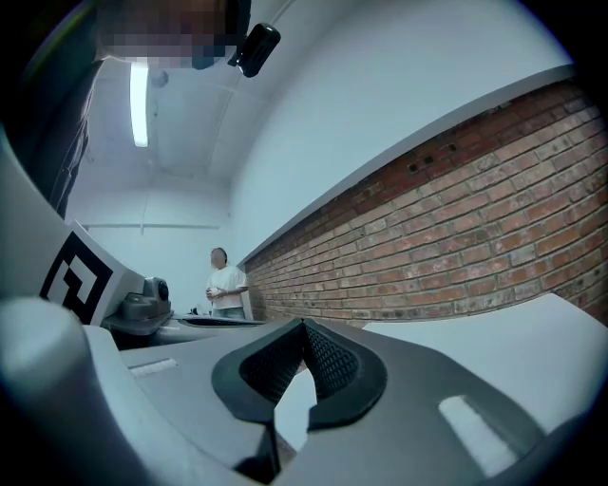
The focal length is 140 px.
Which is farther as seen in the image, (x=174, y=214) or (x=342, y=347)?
(x=174, y=214)

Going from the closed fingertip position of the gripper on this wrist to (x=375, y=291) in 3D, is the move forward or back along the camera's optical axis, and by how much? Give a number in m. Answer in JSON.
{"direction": "forward", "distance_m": 0.486}

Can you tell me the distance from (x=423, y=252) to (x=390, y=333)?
32.9 centimetres

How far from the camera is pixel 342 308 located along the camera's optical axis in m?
0.730

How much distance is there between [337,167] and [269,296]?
1.313 meters

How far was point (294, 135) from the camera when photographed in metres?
0.849

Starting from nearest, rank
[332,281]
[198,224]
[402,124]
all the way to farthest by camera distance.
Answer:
[402,124], [332,281], [198,224]

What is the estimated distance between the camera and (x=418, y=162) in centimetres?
43.7

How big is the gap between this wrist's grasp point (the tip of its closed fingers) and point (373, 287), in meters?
0.606

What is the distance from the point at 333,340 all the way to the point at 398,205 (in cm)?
61.6

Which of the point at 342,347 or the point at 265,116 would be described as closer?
the point at 342,347

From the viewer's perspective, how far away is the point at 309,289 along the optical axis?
93.9 centimetres

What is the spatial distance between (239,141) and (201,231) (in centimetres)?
144.3

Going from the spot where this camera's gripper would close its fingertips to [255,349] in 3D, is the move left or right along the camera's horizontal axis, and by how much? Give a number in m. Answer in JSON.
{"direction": "left", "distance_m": 0.019}

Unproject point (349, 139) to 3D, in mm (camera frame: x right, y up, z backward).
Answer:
(195, 468, -538)

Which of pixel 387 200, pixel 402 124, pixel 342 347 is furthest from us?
pixel 387 200

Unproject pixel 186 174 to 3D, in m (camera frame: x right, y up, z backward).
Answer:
(-2.063, 1.232, -1.939)

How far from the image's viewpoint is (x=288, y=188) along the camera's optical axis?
35.31 inches

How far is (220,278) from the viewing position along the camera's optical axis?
55.30 inches

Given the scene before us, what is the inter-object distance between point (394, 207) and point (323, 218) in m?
0.409

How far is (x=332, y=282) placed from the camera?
786 millimetres

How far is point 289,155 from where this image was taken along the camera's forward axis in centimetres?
89.4

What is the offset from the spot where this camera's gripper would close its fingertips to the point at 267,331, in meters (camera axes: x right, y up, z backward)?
(-0.018, -0.004, 0.022)

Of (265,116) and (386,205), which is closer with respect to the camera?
(386,205)

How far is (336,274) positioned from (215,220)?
2.130 meters

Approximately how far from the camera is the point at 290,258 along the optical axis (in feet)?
3.658

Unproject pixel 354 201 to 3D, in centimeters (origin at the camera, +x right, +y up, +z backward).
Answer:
(24.9, 21.5, -68.1)
